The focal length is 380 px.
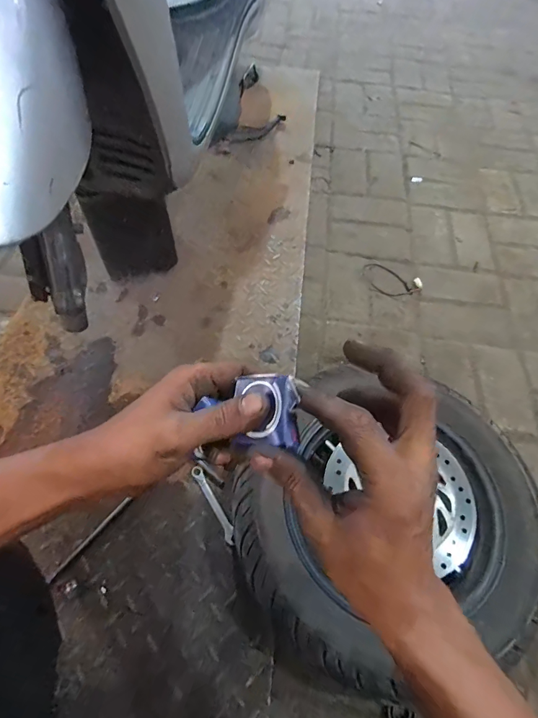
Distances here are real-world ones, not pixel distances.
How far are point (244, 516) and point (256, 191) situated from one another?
31.67 inches

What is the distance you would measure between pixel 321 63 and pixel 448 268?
1.007 metres

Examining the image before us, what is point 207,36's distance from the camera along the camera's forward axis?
69.2 cm

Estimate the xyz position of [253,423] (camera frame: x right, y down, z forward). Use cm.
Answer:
(-0.9, 3.9, 22.6)

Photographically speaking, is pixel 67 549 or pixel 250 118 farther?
pixel 250 118

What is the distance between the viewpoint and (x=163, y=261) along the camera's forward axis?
83.2cm

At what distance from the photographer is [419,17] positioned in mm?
1561

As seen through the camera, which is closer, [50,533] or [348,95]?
[50,533]

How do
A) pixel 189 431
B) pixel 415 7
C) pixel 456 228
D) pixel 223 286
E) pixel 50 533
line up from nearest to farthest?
pixel 189 431 → pixel 50 533 → pixel 223 286 → pixel 456 228 → pixel 415 7

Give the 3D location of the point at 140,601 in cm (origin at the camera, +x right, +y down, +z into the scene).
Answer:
(-18.8, 35.5, 55.5)

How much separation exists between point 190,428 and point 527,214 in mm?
1159

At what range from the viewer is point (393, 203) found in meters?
1.010

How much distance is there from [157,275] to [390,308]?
0.523 meters

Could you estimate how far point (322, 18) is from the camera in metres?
1.552

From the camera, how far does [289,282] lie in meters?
0.856

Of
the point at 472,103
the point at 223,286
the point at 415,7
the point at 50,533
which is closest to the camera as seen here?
the point at 50,533

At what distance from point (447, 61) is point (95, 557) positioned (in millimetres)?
1845

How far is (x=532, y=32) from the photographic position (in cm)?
144.9

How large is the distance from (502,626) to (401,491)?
1.505 feet

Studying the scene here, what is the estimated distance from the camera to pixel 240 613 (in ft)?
1.779

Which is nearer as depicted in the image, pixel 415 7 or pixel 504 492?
pixel 504 492

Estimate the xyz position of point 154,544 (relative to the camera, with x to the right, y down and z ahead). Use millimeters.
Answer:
(-179, 289, 592)

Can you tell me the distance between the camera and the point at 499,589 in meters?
0.503
